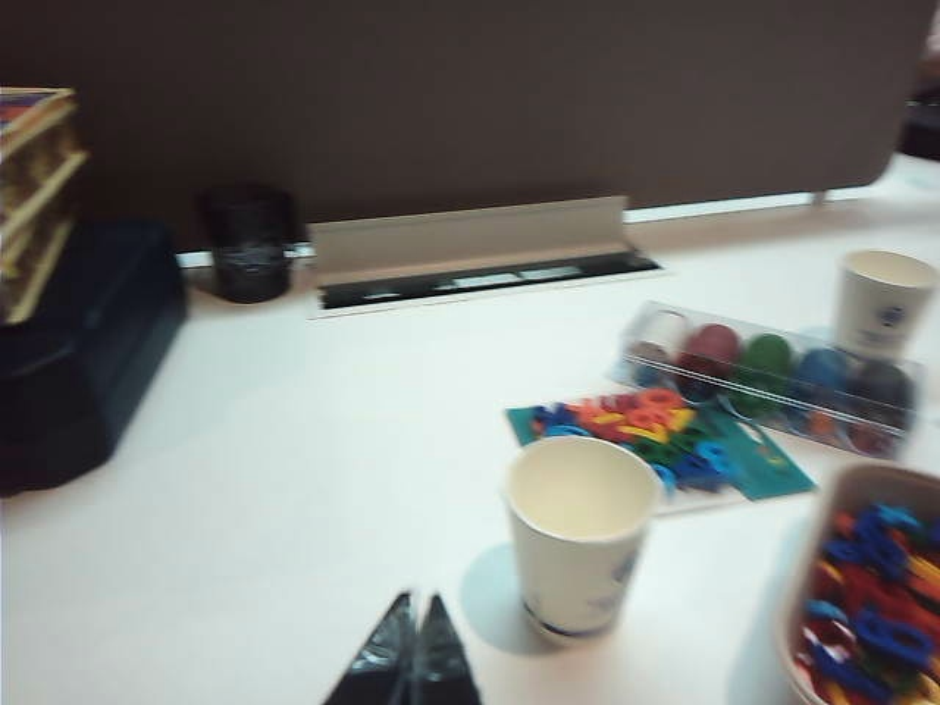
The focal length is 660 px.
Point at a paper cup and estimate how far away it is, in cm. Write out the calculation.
Pixel: (582, 498)
Endpoints: (534, 621), (599, 441)
Apparent size = √((599 - 534)² + (621 - 441)²) = 191 px
Actual size ≈ 9.6 cm
Depth = focal length × actual size / apparent size = 660 × 9.6 / 191 = 33.2 cm
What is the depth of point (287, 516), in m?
0.417
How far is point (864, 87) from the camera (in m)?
0.835
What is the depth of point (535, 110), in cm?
73.5
